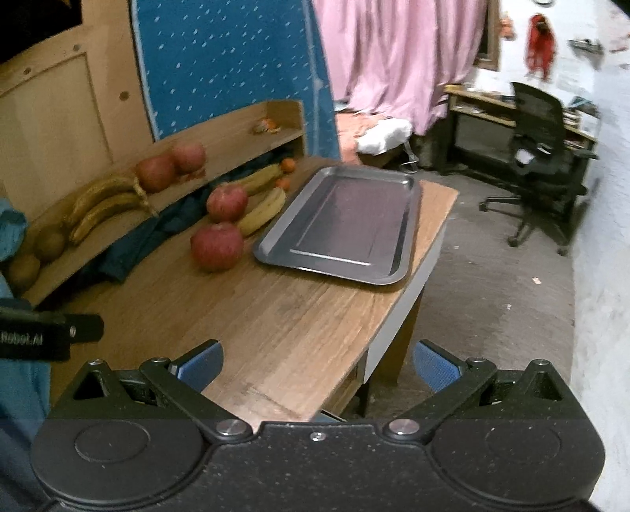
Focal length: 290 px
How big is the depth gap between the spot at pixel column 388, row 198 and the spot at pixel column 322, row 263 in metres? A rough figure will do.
Approximately 0.11 m

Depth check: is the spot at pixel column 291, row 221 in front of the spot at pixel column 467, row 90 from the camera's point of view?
Yes

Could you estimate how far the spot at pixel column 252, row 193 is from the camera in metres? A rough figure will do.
Approximately 0.52 m

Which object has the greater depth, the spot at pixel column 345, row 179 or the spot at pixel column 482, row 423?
The spot at pixel column 345, row 179

